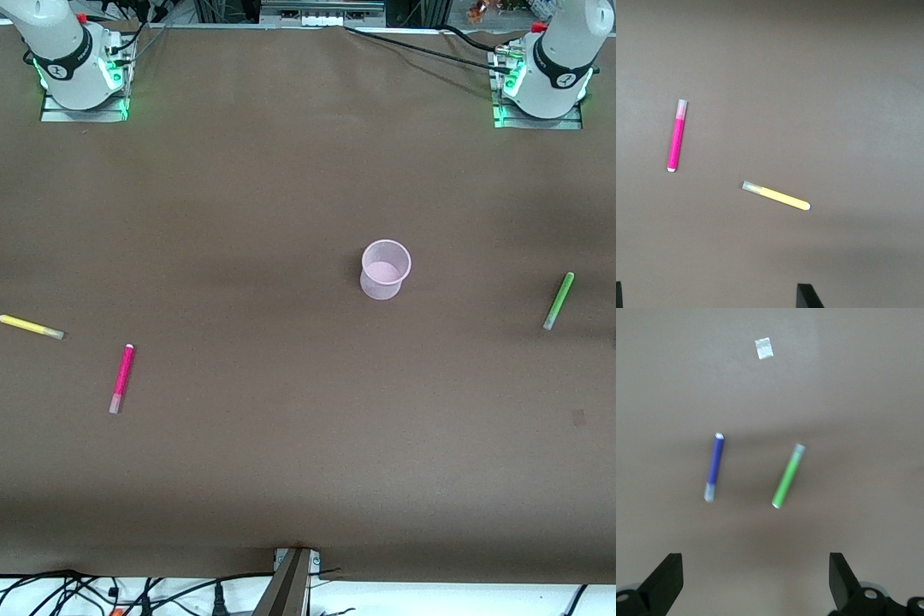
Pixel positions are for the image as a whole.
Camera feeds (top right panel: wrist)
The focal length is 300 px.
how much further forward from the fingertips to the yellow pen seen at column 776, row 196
39.8 centimeters
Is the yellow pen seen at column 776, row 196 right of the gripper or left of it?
Right
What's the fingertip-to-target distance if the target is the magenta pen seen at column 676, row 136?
42.0 centimeters
